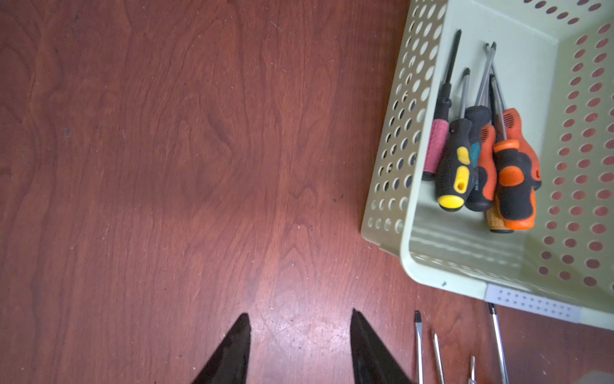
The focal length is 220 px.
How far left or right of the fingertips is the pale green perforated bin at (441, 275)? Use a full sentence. To line the gripper up with the pale green perforated bin at (441, 275), it needs to move 8.7 centimetres right.
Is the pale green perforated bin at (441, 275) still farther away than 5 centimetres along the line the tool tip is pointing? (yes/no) No.
